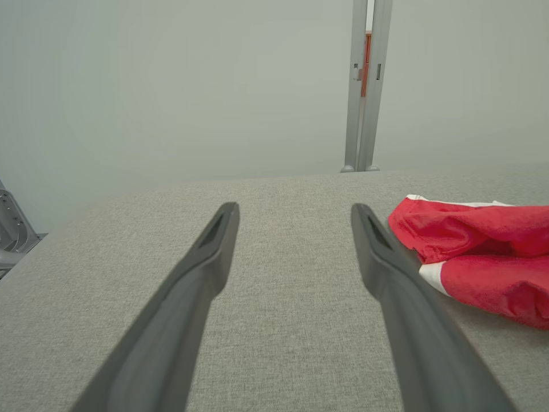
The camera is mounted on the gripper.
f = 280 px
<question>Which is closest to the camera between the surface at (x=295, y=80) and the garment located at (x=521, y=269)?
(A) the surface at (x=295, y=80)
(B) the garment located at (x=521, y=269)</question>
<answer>B</answer>
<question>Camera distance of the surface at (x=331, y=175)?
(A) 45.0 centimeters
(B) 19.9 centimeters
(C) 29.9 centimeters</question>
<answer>A</answer>
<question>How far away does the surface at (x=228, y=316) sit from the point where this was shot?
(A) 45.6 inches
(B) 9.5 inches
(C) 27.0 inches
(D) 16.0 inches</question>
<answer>B</answer>
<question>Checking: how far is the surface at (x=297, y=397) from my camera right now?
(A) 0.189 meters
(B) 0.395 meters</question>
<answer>A</answer>
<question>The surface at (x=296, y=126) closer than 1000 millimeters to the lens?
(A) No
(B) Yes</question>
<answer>B</answer>
